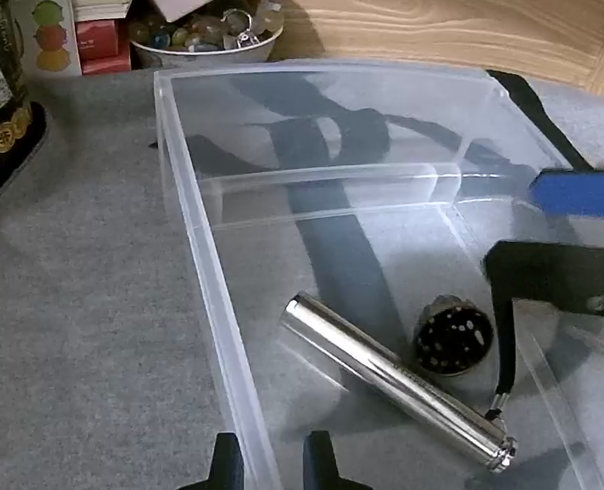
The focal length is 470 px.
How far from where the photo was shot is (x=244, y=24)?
281mm

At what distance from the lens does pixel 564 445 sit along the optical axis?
0.17m

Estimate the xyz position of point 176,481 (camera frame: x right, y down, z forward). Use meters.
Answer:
(-0.043, 0.080, 0.141)

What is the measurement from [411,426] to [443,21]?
39.3 centimetres

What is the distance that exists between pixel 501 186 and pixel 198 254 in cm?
18.2

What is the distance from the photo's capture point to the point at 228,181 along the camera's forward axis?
210 millimetres

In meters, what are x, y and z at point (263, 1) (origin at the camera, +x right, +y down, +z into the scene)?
(-0.026, -0.184, 0.314)

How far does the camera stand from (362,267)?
0.22 m

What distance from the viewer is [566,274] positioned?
4.52 inches

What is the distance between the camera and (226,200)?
216 mm

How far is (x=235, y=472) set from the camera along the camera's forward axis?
0.280 feet

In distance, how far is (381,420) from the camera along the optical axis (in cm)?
16.7

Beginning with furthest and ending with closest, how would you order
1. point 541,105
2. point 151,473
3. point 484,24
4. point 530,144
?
point 484,24
point 541,105
point 530,144
point 151,473

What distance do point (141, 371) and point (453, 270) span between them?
155mm

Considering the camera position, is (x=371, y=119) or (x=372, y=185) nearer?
(x=371, y=119)

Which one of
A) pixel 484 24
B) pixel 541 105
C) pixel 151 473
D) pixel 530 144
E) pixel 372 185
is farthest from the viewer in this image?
pixel 484 24

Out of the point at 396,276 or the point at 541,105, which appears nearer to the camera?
the point at 396,276

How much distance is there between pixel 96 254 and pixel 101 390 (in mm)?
69

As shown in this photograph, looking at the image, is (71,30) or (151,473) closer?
(151,473)

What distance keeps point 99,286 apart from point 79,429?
0.216 feet

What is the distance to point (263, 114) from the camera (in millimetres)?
190

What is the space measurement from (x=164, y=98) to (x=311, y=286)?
100 mm

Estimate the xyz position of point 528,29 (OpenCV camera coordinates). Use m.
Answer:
(0.246, -0.248, 0.430)
